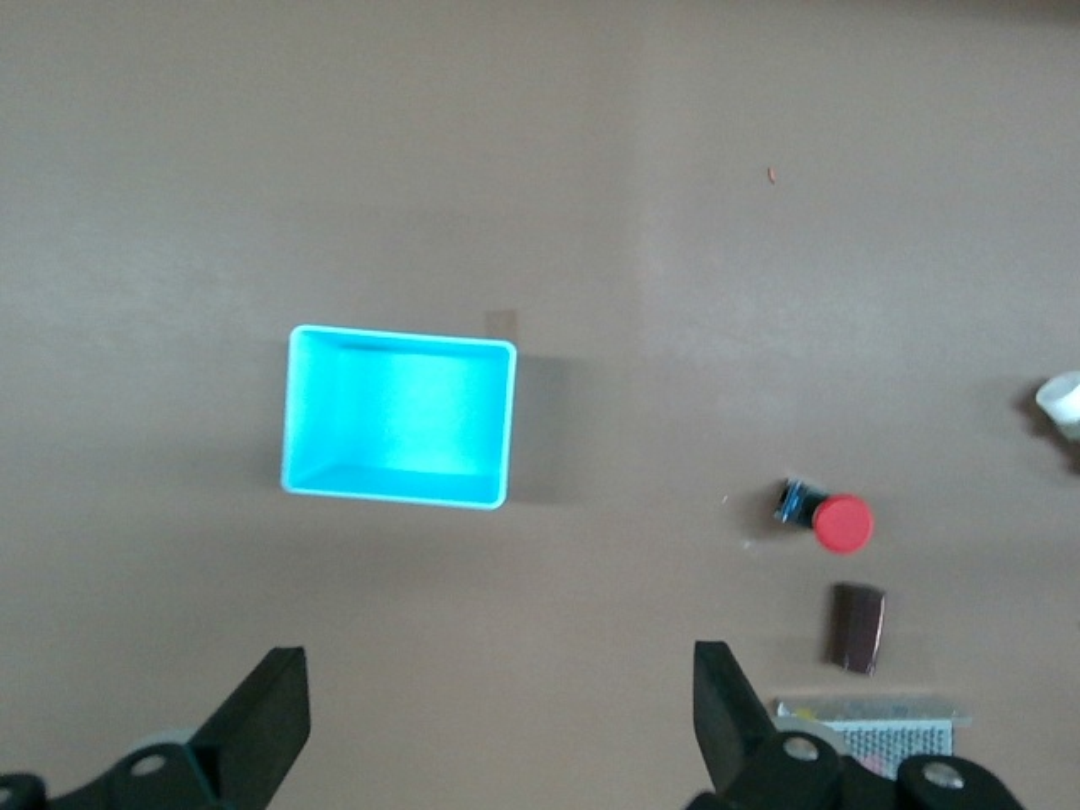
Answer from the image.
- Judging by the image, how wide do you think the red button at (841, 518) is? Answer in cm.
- 3.8 centimeters
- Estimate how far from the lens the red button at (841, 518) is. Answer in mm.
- 417 millimeters
